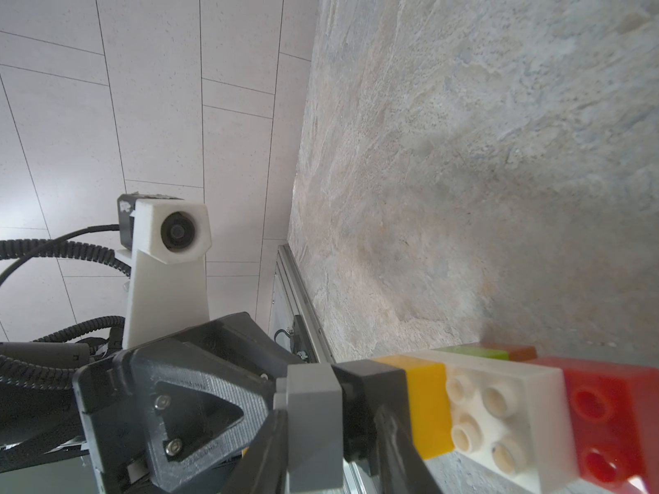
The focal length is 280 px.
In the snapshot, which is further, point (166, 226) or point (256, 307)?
point (256, 307)

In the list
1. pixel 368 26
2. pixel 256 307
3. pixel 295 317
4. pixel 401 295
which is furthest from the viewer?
pixel 256 307

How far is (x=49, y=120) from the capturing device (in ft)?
1.508

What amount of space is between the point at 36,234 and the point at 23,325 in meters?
0.226

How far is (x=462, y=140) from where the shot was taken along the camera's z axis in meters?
0.179

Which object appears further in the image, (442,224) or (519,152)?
(442,224)

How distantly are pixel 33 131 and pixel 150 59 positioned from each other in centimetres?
21.7

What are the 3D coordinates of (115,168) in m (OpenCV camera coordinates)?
(-0.391, -0.132, 0.514)

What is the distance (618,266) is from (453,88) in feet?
0.443

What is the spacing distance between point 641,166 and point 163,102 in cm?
59.7

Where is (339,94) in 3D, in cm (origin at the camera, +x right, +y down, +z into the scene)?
(1.3, -18.0, 36.3)

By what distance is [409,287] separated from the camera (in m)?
0.225

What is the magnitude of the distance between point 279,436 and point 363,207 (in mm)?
245

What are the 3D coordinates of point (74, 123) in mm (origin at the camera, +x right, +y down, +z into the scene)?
(-423, -191, 470)

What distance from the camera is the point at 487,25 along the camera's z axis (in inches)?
6.55

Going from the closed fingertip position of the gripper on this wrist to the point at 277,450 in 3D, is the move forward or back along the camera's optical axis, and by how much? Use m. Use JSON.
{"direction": "back", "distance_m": 0.022}

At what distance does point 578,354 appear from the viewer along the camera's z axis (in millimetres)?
118

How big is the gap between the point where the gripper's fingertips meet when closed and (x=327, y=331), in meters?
0.301

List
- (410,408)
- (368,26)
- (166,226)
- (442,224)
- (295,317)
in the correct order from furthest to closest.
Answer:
(295,317) → (368,26) → (442,224) → (166,226) → (410,408)

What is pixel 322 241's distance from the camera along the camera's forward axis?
41.3cm

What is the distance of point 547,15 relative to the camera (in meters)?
0.136

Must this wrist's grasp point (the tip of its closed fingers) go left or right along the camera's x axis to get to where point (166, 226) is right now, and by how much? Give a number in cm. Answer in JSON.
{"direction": "left", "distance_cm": 10.2}

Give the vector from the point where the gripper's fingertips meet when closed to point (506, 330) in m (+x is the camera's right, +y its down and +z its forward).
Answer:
(0.095, -0.013, 0.055)

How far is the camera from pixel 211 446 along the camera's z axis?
125 mm

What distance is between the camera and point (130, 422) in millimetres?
150

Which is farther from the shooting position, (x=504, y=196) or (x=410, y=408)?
(x=504, y=196)

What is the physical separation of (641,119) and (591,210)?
33mm
